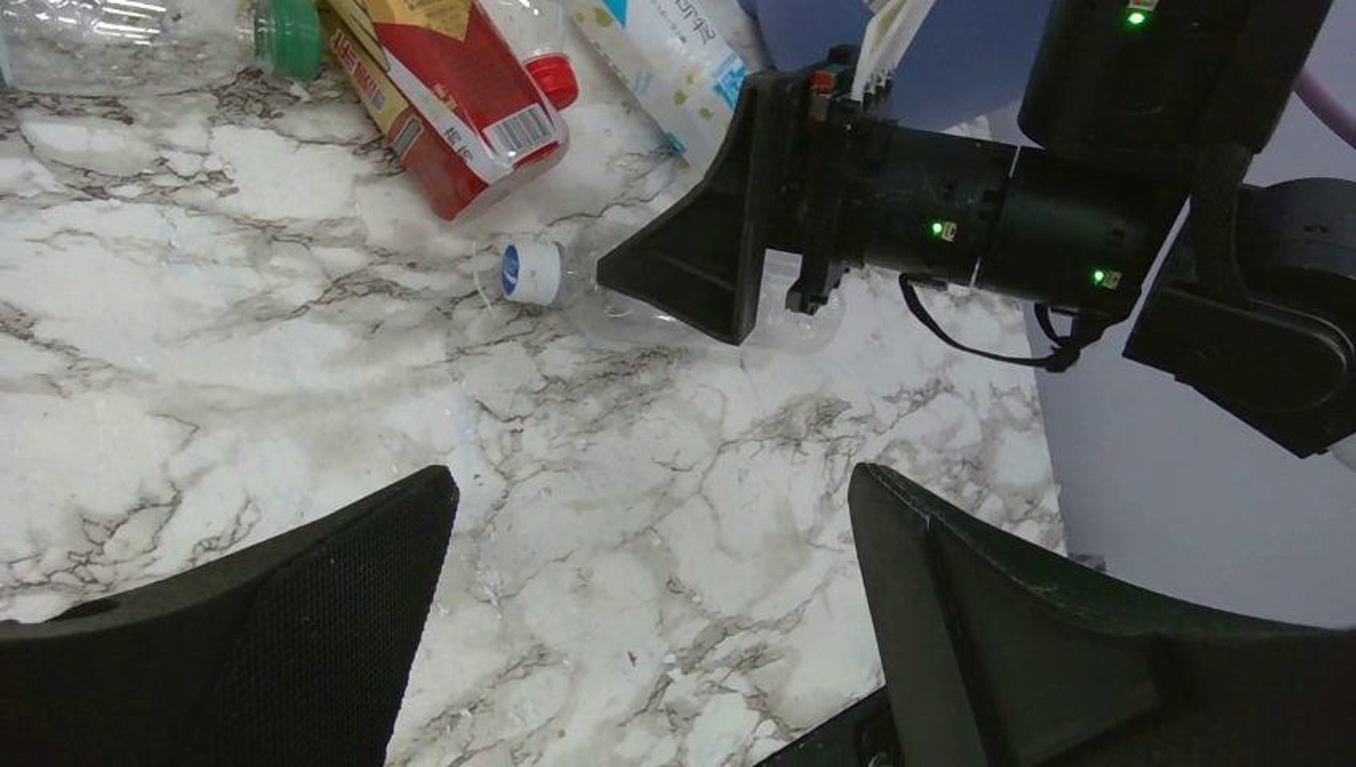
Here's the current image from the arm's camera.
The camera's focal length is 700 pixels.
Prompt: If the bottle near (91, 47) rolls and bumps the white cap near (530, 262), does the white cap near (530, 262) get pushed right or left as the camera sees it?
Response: Right

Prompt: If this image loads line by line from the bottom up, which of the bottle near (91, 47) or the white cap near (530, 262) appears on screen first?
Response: The white cap

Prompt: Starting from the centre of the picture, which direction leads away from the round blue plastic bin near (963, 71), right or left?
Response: Left

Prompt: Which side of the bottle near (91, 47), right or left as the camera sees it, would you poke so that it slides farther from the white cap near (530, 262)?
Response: Right

